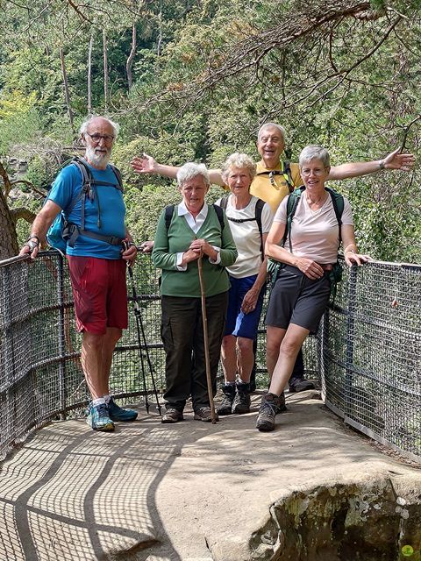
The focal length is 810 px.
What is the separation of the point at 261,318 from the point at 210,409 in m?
1.39

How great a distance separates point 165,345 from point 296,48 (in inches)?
186

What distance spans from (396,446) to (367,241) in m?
4.96

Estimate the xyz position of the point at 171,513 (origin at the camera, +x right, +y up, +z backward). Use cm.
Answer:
(-20, -120, -418)

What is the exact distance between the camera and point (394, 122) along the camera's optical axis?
34.7 ft

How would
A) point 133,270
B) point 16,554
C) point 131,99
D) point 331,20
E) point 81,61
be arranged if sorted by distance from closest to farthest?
point 16,554
point 133,270
point 331,20
point 131,99
point 81,61

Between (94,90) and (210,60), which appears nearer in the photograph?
(210,60)

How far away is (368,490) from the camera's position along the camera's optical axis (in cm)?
445

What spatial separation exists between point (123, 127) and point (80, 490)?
8.86m

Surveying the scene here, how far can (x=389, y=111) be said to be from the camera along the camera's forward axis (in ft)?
35.6

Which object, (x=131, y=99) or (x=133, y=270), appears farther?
(x=131, y=99)

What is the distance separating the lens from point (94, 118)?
5660mm

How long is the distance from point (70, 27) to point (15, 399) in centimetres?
804

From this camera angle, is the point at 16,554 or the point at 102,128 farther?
the point at 102,128

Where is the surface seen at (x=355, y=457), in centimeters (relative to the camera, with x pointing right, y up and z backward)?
(88, -107, -490)

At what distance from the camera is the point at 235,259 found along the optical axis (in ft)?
18.6

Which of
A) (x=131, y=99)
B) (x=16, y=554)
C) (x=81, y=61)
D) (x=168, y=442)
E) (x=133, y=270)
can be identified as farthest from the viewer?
(x=81, y=61)

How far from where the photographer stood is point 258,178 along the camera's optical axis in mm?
6188

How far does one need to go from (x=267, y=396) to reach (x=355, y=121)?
7707 millimetres

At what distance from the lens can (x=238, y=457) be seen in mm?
5016

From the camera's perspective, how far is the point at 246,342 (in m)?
5.98

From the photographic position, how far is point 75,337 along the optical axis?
636 cm

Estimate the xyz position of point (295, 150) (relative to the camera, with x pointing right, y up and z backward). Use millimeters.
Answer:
(1608, 2474, -15406)
